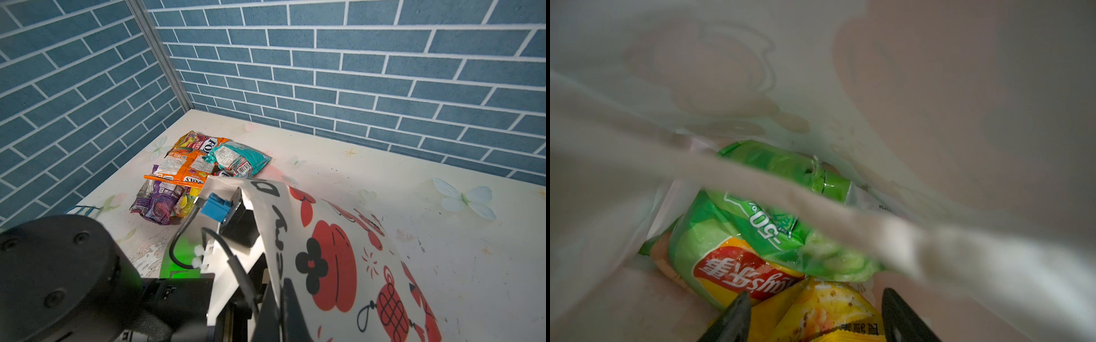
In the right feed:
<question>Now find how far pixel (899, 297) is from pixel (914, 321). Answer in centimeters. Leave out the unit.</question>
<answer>1.1</answer>
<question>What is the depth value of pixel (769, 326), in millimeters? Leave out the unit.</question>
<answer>123</answer>
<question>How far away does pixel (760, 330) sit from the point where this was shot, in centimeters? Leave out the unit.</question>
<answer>12.4</answer>
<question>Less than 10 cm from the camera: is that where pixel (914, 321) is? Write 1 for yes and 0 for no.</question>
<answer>1</answer>
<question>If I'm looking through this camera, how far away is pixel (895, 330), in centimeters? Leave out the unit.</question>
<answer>6.7</answer>
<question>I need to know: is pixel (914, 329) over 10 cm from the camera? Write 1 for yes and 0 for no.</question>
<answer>0</answer>
